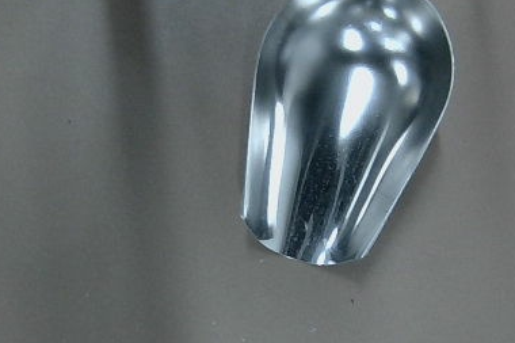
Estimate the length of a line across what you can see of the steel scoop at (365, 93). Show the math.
Actual size ≈ 9.9 cm
Edge pixels: (255, 71), (445, 109)
Size in the image = √((445 - 255)² + (109 - 71)²) = 194 px
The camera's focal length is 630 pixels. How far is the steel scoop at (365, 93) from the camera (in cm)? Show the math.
Distance from the camera = focal length × actual size / size in the image = 630 × 9.9 / 194 = 32.1 cm
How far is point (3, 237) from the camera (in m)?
0.35
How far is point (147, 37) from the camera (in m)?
0.35
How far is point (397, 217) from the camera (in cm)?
34.9
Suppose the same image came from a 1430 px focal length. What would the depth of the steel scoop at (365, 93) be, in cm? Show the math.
Distance from the camera = focal length × actual size / size in the image = 1430 × 9.9 / 194 = 73.0 cm
